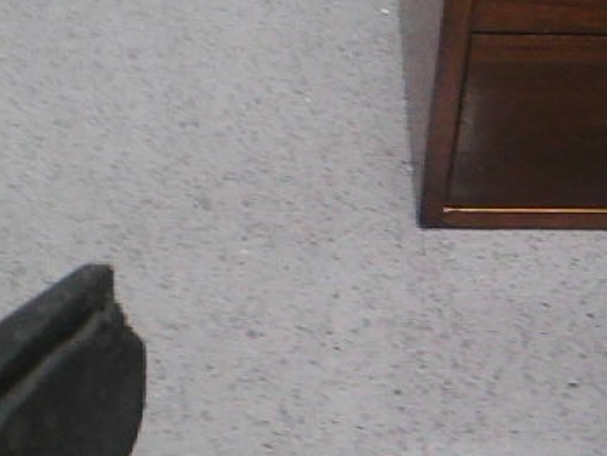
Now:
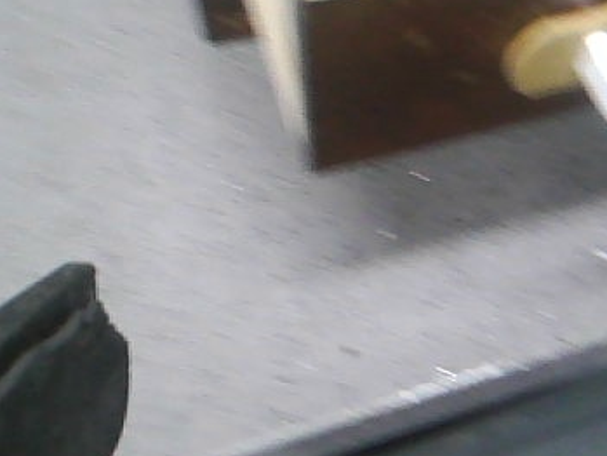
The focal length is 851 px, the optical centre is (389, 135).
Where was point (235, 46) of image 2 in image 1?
[443, 231]
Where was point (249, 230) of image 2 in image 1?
[434, 423]
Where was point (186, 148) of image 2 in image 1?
[384, 325]
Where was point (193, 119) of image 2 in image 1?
[395, 297]
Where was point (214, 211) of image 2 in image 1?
[402, 395]
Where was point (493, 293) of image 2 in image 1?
out of view
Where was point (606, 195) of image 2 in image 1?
out of view
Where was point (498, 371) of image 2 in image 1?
out of view
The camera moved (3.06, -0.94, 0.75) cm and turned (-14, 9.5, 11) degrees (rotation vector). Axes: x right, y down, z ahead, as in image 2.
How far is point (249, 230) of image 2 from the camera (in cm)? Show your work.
Same point in image 1: (434, 423)
Lens distortion: small
Without the rotation = (434, 423) rotated by (14, -9.5, -11) degrees = (326, 206)
Parallax in x = 326 - 249 = 77 px
Pixels from centre = 326 - 389 = -63 px
Depth = (focal length * move right - pixels from centre * move ahead) / parallax = (851 * 3.06 - (-63) * 0.75) / 77 = (2604.06 - (-47.25)) / 77 = 2651.31 / 77 = 34.4 cm
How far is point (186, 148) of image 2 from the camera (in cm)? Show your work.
Same point in image 1: (384, 325)
Lens distortion: small
Without the rotation = (384, 325) rotated by (14, -9.5, -11) degrees = (260, 127)
Parallax in x = 260 - 186 = 74 px
Pixels from centre = 260 - 389 = -129 px
Depth = (focal length * move right - pixels from centre * move ahead) / parallax = (851 * 3.06 - (-129) * 0.75) / 74 = (2604.06 - (-96.75)) / 74 = 2700.81 / 74 = 36.5 cm
